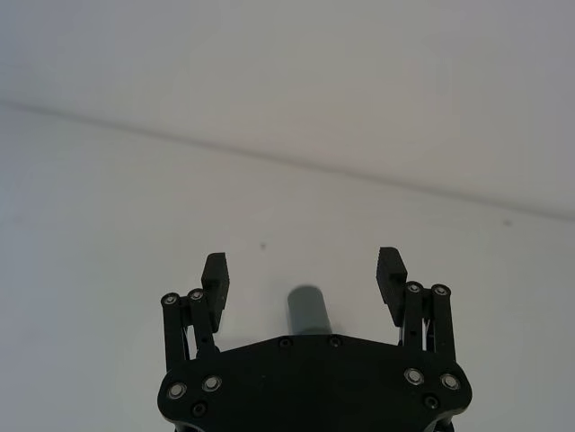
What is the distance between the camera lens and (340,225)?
0.399 m

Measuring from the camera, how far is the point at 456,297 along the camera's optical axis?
319 millimetres

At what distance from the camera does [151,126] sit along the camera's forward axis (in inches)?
22.18

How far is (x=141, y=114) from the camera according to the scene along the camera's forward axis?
55.5 centimetres

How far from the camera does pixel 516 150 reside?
37.7 cm

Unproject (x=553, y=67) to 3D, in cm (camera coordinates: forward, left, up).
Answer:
(32.3, -24.4, 13.7)

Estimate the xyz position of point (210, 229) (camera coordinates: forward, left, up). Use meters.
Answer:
(0.387, 0.086, -0.015)

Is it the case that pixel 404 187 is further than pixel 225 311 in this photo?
Yes

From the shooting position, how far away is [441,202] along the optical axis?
430mm

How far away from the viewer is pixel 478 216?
0.410m

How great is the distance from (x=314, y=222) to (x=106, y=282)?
21.9 centimetres

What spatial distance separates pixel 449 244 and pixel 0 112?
2.450ft

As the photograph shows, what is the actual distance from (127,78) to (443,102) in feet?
1.434

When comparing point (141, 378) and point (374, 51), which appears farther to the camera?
point (374, 51)

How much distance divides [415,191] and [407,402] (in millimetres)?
383

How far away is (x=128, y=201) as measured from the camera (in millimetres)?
425

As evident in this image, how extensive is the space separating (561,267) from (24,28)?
772 mm

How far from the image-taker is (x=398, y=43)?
0.355 m

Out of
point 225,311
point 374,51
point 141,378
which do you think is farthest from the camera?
point 374,51

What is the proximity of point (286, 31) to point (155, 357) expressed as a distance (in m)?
0.347

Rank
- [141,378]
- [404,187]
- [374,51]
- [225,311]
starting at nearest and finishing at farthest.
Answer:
[141,378]
[225,311]
[374,51]
[404,187]

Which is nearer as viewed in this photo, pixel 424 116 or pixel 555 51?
pixel 555 51

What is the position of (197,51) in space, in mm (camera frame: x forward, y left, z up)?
(445, 116, 207)
